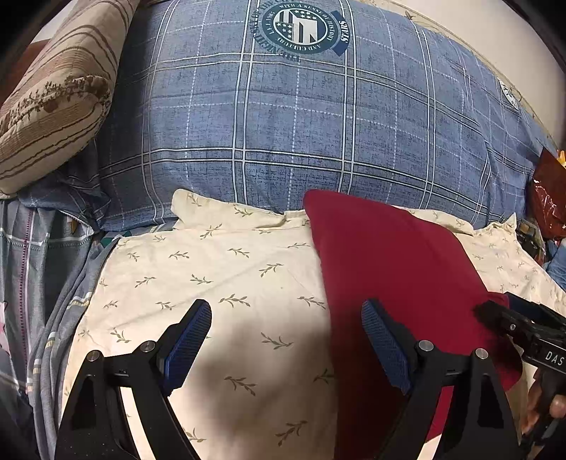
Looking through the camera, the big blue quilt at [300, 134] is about 27.4 cm away.
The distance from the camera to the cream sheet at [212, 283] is 20.3 cm.
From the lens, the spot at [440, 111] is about 25.9 cm away.
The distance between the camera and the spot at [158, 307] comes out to 17.3 cm.
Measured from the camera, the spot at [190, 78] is 23.1 cm away.
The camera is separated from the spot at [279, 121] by 26.6 cm.
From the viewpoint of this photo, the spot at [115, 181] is 26.7 cm away.
